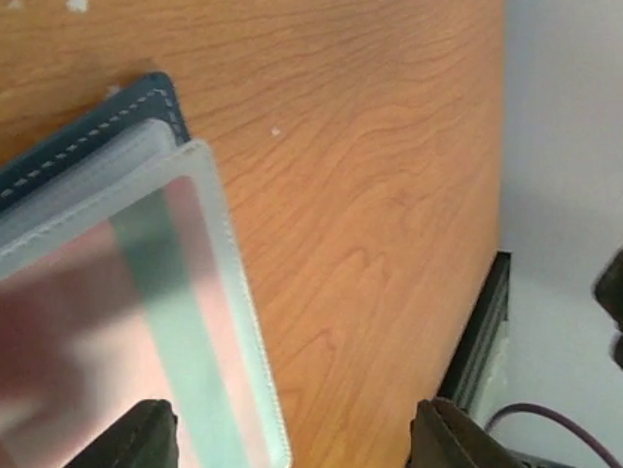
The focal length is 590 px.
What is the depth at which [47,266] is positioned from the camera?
0.282 feet

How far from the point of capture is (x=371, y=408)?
27.7 cm

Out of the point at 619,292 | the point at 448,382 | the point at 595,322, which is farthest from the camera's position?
the point at 595,322

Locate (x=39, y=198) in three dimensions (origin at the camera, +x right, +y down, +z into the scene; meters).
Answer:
(-0.042, -0.006, 0.088)

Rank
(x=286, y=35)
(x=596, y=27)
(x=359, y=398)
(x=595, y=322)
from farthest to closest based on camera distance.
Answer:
(x=595, y=322) → (x=596, y=27) → (x=359, y=398) → (x=286, y=35)

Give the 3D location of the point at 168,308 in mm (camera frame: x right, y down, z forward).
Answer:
(-27, 14, 108)

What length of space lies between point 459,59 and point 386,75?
0.13m

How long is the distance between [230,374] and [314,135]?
9.2cm

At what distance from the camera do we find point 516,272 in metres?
0.62

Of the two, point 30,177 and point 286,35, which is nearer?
point 30,177

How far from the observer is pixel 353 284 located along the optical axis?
0.24 meters

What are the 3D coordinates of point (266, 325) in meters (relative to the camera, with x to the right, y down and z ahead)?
(-0.014, 0.028, 0.179)

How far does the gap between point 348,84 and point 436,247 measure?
0.16m

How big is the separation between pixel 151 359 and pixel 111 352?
10mm

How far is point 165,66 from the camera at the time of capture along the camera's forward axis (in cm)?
12.5

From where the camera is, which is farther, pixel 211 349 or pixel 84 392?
pixel 211 349

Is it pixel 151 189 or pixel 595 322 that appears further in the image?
pixel 595 322

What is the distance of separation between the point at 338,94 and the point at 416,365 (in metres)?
0.19

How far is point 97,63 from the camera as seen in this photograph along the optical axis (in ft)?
0.35

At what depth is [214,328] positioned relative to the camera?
0.12m

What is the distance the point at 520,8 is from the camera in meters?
0.50

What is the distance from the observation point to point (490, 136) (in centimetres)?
46.7

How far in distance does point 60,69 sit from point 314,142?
103 mm
